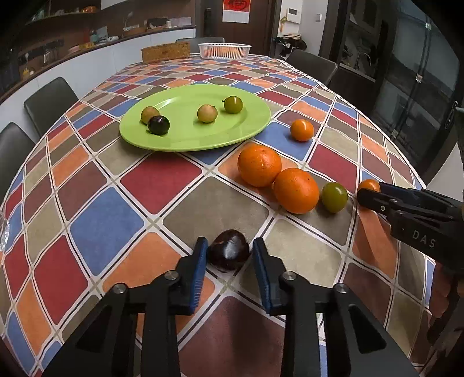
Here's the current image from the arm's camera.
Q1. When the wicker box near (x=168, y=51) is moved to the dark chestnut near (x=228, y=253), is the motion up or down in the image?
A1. down

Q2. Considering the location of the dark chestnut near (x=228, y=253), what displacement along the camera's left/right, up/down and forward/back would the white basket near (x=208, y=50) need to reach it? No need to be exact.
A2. 10 cm to the right, 71 cm down, 50 cm back

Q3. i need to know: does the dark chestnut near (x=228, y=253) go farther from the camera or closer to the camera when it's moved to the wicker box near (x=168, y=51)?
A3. farther

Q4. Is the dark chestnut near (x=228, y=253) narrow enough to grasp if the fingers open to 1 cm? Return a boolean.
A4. false

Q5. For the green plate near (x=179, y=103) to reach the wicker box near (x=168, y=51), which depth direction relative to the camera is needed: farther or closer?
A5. farther

